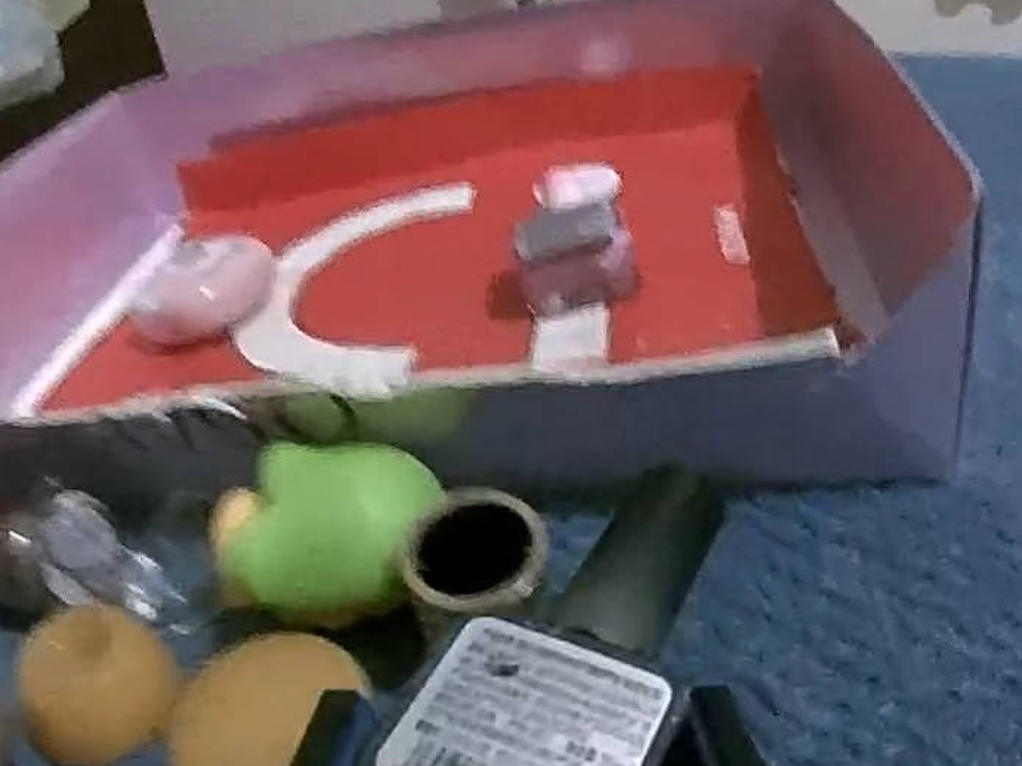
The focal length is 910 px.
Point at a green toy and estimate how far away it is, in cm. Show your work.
Pixel: (309, 549)
Endpoints: (282, 617), (352, 444)
Size in pixels = sqrt((352 - 282)**2 + (617 - 444)**2) = 187 px
Real size ~ 3.6 cm
Distance from the camera = focal length * real size / size in pixels = 910 * 3.6 / 187 = 17.5 cm
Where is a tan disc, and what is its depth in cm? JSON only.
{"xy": [235, 728], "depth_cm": 14.7}
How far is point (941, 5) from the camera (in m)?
1.168
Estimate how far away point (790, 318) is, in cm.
23.7
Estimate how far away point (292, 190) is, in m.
0.375
